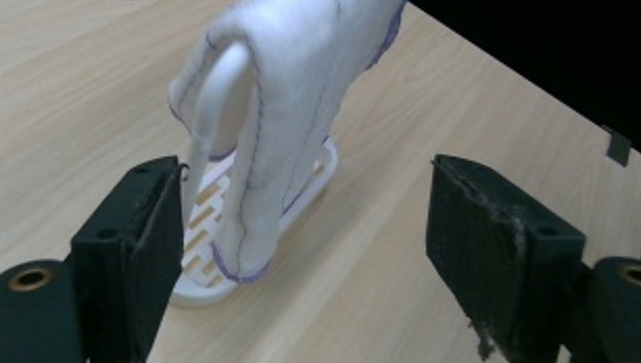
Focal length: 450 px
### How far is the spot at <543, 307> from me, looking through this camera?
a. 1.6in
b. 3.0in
b

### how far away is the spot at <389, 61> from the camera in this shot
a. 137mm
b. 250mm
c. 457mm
c

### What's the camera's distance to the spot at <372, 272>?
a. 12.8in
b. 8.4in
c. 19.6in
a

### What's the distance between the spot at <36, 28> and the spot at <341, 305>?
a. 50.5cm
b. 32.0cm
b

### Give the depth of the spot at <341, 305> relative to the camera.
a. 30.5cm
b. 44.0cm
a

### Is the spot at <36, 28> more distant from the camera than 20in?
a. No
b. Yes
a

